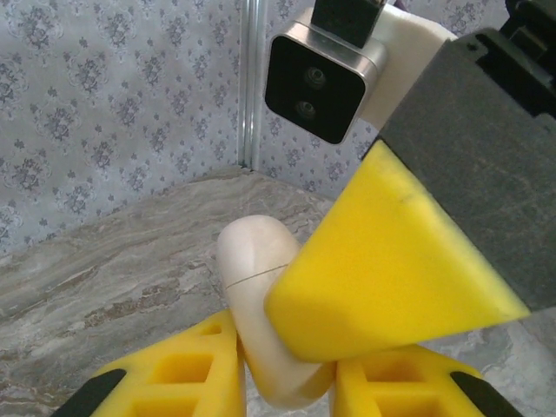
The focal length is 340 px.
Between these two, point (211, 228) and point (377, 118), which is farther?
point (211, 228)

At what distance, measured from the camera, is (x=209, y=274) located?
49.2 cm

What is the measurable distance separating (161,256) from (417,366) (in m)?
0.500

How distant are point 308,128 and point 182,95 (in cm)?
60.4

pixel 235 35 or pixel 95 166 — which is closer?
pixel 95 166

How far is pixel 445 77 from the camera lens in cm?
6.4

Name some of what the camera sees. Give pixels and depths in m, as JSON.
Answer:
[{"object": "metal post", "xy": [251, 86], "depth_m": 0.810}]

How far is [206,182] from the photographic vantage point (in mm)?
747

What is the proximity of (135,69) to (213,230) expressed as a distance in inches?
12.20

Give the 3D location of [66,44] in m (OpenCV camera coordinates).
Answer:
(-0.311, -0.237, 0.486)

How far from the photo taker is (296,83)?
0.457 feet

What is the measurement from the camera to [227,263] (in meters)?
0.076

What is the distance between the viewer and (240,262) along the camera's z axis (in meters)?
0.074

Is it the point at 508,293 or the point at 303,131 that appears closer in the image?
the point at 508,293

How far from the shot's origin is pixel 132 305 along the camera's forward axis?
42.7 centimetres

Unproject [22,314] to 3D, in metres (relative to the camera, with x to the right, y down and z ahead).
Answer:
(-0.309, 0.125, 0.400)

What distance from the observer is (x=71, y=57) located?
497mm

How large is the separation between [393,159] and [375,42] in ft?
0.290
